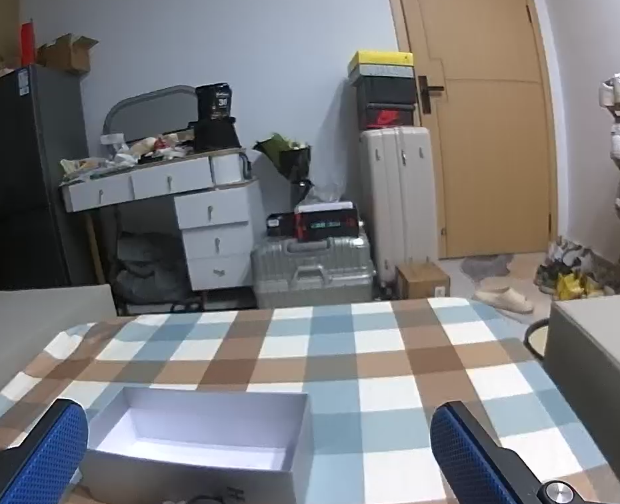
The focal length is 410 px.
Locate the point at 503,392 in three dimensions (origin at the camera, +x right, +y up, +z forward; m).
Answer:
(0.211, -0.144, 0.389)

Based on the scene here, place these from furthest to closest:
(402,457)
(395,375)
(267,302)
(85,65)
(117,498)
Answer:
(85,65) > (267,302) > (395,375) > (402,457) > (117,498)

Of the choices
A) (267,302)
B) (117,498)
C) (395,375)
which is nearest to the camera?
(117,498)

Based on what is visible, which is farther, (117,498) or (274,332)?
(274,332)

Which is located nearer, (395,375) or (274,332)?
(395,375)

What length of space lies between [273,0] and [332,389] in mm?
2199

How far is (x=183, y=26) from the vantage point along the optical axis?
2.02 metres

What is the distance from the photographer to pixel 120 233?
7.283 feet

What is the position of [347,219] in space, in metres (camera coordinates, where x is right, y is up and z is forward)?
(0.143, 0.126, 1.579)

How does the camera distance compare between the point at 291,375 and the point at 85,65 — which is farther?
the point at 85,65

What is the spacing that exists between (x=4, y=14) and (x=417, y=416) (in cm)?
309.8

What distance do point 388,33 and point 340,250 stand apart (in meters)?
1.31

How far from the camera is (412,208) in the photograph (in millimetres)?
1735

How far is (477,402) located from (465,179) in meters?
2.04

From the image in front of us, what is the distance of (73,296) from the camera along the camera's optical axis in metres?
0.72

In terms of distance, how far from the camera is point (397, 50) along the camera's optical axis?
6.660 ft

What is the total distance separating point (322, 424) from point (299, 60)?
6.814 feet

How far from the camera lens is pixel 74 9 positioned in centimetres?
198.3

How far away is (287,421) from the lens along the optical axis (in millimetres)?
334

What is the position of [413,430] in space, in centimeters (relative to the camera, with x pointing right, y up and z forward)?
(10.1, -16.4, 35.2)

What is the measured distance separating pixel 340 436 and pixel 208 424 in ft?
0.41

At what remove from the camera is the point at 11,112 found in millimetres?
1672

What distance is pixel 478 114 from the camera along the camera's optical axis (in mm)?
2104
